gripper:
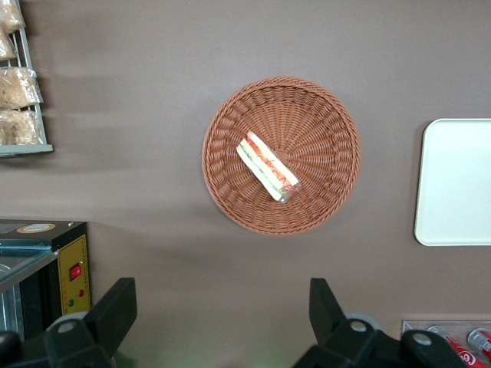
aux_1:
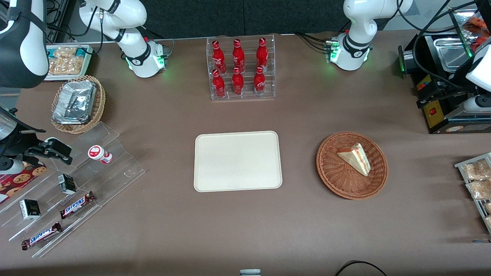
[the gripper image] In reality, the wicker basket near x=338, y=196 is 12 inches wide.
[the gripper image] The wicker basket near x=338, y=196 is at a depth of 22 inches.
